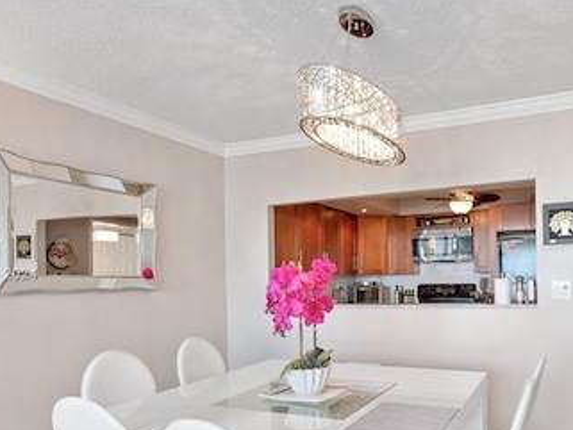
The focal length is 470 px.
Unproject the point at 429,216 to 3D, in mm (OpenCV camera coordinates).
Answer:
(1695, 24, 5318)

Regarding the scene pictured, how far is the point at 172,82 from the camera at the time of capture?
3021mm

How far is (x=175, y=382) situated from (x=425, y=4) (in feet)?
9.71

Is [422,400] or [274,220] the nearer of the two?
[422,400]

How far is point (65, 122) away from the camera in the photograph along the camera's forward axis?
10.3ft

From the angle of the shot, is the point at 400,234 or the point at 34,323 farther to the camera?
the point at 400,234

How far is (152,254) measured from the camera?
3484mm

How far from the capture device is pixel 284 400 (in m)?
1.92

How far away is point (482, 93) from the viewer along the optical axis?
9.29 feet

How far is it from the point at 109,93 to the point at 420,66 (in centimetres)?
188

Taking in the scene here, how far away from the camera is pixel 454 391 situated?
1884 mm

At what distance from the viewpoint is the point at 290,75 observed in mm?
2786

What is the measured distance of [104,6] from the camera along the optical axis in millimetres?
2266

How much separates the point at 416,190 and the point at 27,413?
2.69 meters

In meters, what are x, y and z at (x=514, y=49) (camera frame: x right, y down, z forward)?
(1.15, -0.83, 2.28)

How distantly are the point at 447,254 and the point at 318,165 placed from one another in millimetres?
2217

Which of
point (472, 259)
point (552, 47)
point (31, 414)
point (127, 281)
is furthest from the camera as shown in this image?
point (472, 259)

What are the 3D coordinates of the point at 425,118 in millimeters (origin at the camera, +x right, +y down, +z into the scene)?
(998, -670, 3275)

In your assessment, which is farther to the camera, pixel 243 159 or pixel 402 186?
pixel 243 159

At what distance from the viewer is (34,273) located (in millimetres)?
2829

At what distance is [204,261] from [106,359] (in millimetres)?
1696

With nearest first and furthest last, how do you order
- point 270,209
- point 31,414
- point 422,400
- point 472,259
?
1. point 422,400
2. point 31,414
3. point 270,209
4. point 472,259

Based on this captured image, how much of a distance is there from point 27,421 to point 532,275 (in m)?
4.52
